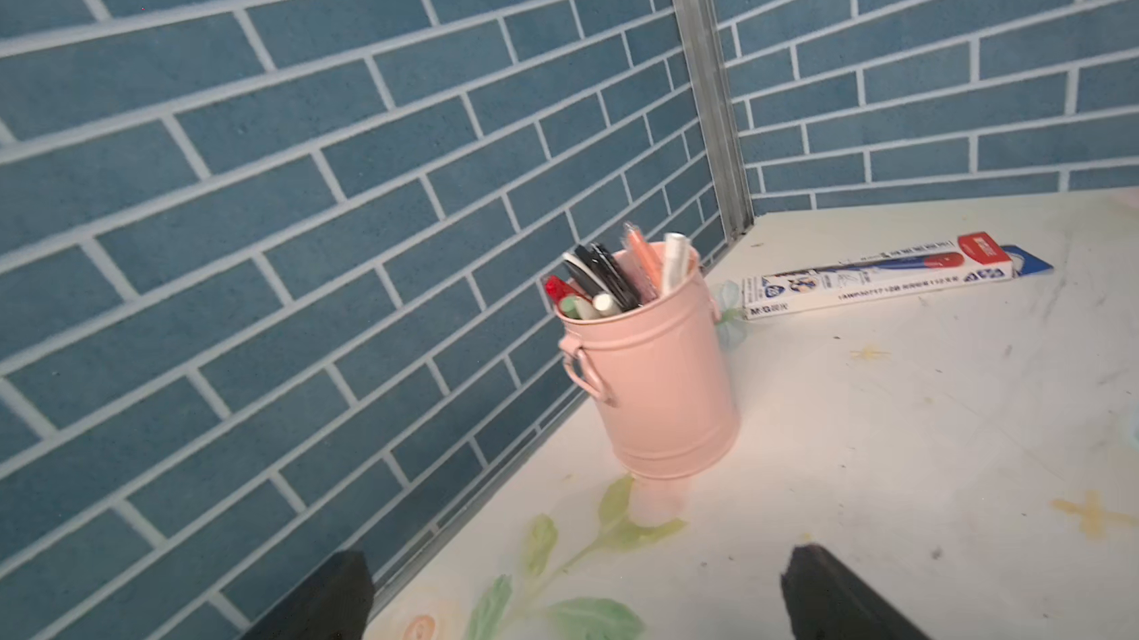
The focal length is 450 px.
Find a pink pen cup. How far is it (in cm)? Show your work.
Pixel: (650, 360)
Edges: (598, 408), (718, 348)
Apparent size = sqrt((718 - 598)**2 + (408 - 348)**2) = 134 px
Physical size ~ 8.0 cm
Distance = focal length * physical size / apparent size = 450 * 8.0 / 134 = 26.9 cm
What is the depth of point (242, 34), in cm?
27.3
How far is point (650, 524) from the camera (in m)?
0.262
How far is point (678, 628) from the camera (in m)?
0.211
